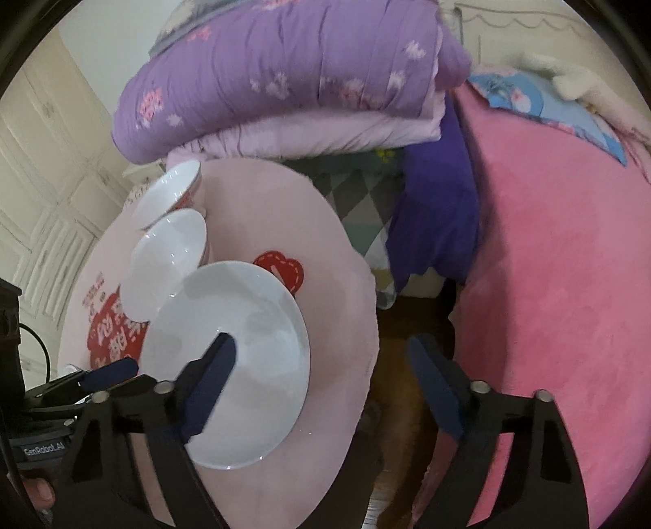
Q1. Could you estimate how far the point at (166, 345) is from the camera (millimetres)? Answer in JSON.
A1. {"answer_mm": 144}

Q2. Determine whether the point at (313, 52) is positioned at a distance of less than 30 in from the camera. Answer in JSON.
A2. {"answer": true}

